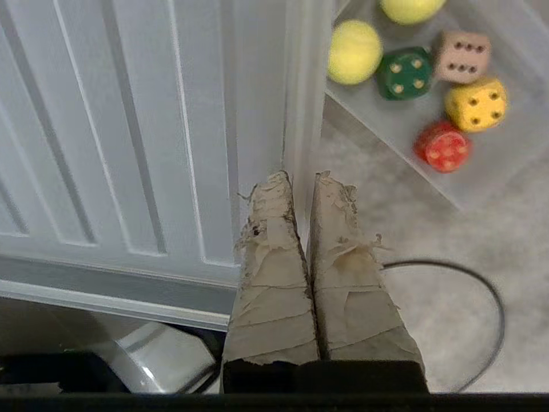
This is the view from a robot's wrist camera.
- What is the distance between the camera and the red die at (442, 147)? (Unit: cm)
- 42.4 centimetres
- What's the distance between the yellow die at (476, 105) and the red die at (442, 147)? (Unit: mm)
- 55 millimetres
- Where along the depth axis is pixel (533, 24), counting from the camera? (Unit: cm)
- 38.2 centimetres
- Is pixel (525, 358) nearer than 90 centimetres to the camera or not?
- yes
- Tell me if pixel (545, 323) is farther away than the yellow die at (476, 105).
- yes
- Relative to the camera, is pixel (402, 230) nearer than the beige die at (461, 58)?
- no
